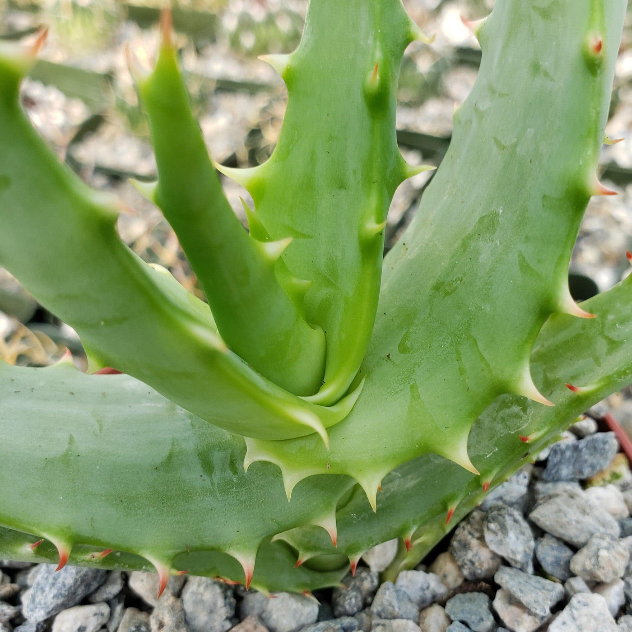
the small stone located at (573, 519) distance to camera - 140 mm
line length pixel (622, 375) to the small stone located at (573, 519) - 35 mm
camera-to-pixel (622, 375) distance - 116 mm
pixel (492, 174) camera depth - 110 mm
Distance (pixel (462, 412), pixel (492, 174)) - 30 mm
distance from camera to pixel (462, 412) - 106 mm
depth reading for pixel (288, 355) - 105 mm
